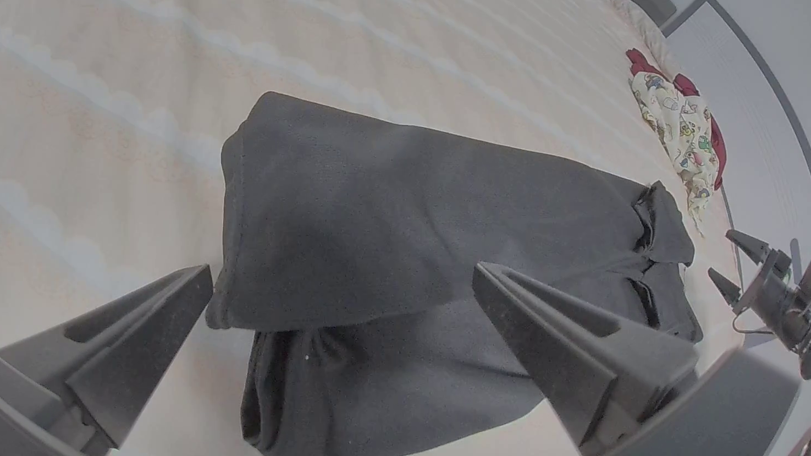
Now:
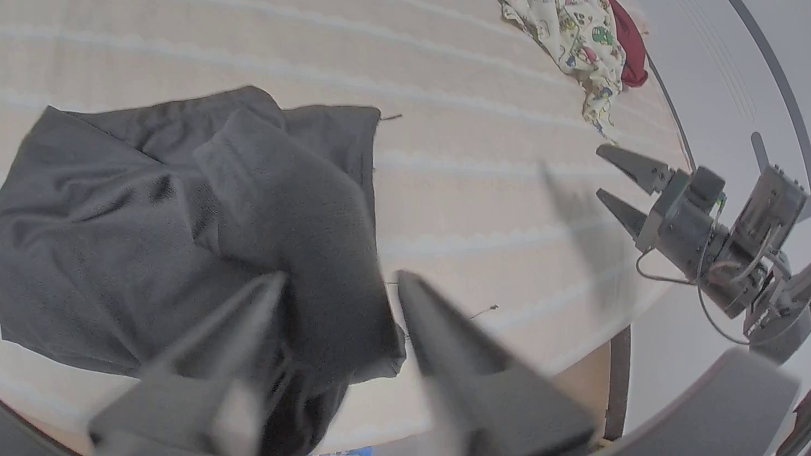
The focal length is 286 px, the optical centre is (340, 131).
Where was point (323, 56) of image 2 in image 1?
[578, 131]
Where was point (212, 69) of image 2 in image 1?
[523, 121]
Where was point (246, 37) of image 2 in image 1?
[533, 98]
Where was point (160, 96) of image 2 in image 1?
[496, 136]
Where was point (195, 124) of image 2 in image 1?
[544, 174]
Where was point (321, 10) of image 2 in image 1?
[563, 87]
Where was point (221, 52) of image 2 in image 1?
[523, 106]
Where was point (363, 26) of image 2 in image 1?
[588, 110]
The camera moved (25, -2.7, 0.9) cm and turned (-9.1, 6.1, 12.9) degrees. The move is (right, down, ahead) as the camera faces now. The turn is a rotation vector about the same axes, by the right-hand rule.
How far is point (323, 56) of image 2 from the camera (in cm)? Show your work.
Same point in image 1: (578, 131)
Lens distortion: too large to triangulate
Depth ~ 28.1 cm
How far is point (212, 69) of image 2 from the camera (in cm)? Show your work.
Same point in image 1: (523, 121)
Lens distortion: too large to triangulate
Depth ~ 24.1 cm
